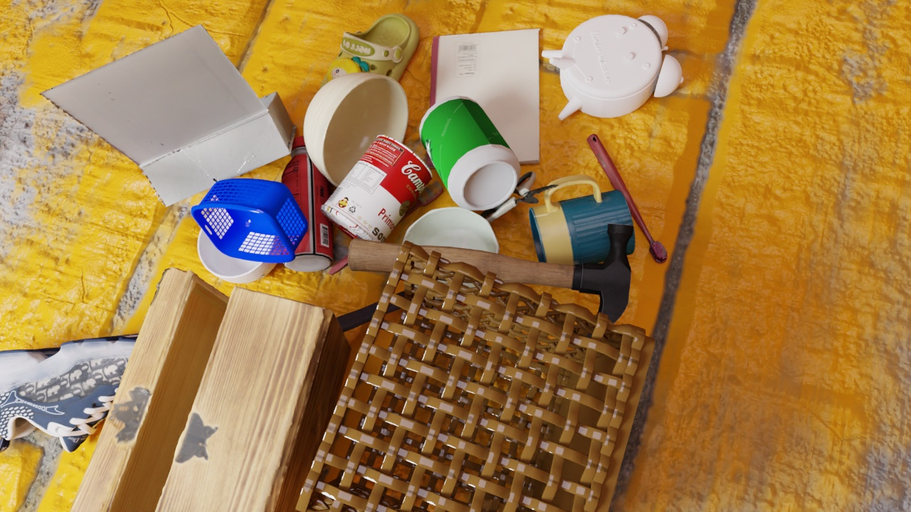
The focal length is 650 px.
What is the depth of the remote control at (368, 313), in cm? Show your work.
Opposite edges: (340, 327), (396, 306)
Actual size across the line of sight ~ 7.1 cm
Size in the image = sqrt((396 - 340)**2 + (327 - 306)**2) = 60 px
Depth = focal length * actual size / size in the image = 650 * 7.1 / 60 = 76.9 cm
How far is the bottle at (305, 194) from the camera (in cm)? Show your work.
Opposite edges: (302, 136), (306, 272)
Actual size across the line of sight ~ 17.5 cm
Size in the image = sqrt((306 - 302)**2 + (272 - 136)**2) = 136 px
Depth = focal length * actual size / size in the image = 650 * 17.5 / 136 = 83.6 cm
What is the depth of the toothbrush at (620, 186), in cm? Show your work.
Opposite edges: (591, 134), (664, 262)
Actual size across the line of sight ~ 18.1 cm
Size in the image = sqrt((664 - 591)**2 + (262 - 134)**2) = 147 px
Depth = focal length * actual size / size in the image = 650 * 18.1 / 147 = 80.0 cm
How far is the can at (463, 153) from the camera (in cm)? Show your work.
Opposite edges: (435, 104), (501, 204)
Actual size across the line of sight ~ 14.4 cm
Size in the image = sqrt((501 - 435)**2 + (204 - 104)**2) = 120 px
Depth = focal length * actual size / size in the image = 650 * 14.4 / 120 = 78.0 cm
